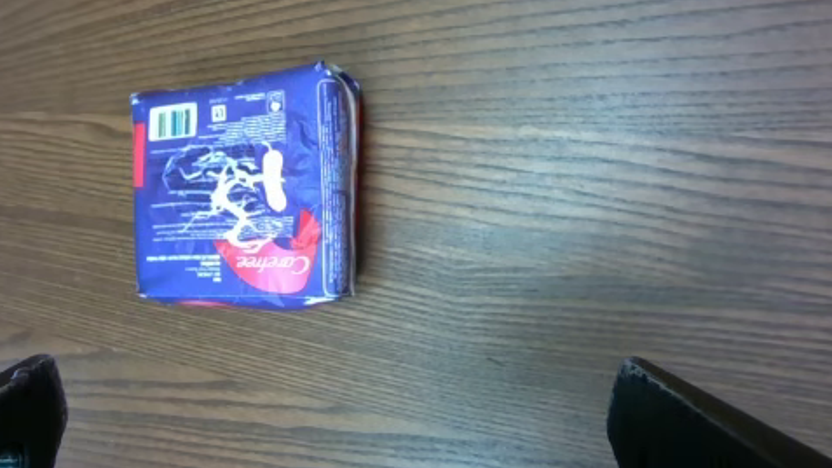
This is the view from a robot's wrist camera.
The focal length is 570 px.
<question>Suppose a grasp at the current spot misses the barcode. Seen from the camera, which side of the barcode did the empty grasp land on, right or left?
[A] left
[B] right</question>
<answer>[B] right</answer>
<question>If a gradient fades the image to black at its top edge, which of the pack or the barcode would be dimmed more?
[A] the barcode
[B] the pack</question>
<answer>[A] the barcode</answer>
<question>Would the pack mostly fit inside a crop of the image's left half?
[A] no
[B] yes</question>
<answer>[B] yes</answer>
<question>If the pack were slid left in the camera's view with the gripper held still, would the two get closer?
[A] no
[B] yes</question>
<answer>[A] no</answer>
